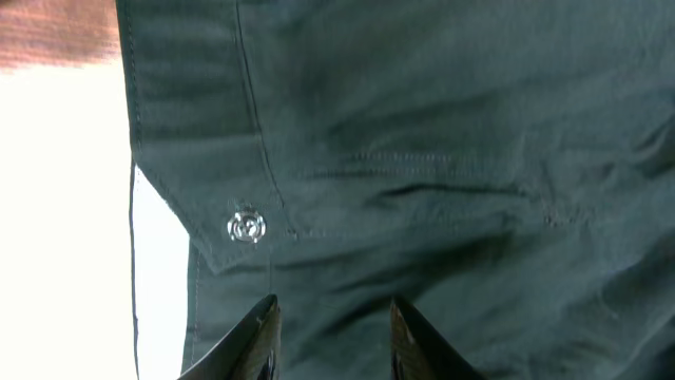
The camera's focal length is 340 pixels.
Operator: how far sideways is the black garment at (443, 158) from the tool tip
[inches]
Robot: Right 2.2 in.
Operator: how far sideways is the snap from the tool tip
[inches]
Robot: Left 1.6 in.
Operator: What's the camera's distance to the snap, in inches?
Robot: 6.3 in.
Operator: How far should the end effector advance along its axis to be level with the black garment, in inches?
Robot: 4.0 in.
